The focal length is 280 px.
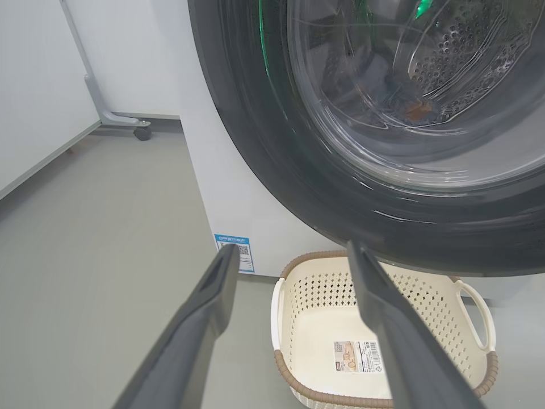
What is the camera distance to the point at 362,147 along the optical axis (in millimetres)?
377

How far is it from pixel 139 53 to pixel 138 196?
1.423 feet

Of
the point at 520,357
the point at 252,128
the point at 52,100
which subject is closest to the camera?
the point at 252,128

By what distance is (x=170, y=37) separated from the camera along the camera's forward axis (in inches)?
12.40

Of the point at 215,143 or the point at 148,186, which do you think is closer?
the point at 215,143

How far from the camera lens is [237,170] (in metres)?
0.419

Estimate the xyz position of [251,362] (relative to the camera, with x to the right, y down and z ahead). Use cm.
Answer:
(-3.5, 26.7, 47.9)

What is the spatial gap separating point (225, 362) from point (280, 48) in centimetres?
47.9

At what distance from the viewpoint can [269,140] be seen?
0.354 metres

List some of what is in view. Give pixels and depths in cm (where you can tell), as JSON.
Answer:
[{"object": "steel drum", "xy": [469, 57]}, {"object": "washing machine", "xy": [242, 187], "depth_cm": 43.8}]

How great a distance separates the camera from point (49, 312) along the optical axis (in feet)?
1.812

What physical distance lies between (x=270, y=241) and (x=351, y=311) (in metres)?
0.205

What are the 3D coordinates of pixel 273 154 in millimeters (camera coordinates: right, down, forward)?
(2, -64, 364)

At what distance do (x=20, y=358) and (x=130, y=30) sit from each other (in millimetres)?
823

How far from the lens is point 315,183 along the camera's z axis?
378 mm

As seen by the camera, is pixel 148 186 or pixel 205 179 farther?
pixel 148 186

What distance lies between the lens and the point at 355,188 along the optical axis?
37.9cm

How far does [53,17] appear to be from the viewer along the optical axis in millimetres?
720
